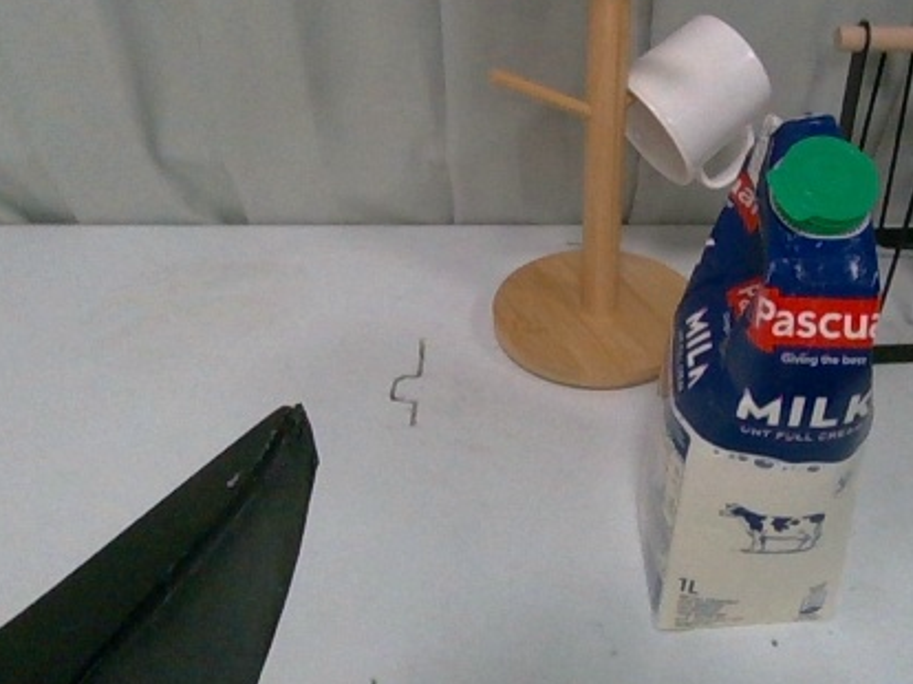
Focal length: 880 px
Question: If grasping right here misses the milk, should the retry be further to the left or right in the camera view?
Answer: right

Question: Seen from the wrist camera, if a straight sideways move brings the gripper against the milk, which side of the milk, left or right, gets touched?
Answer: left

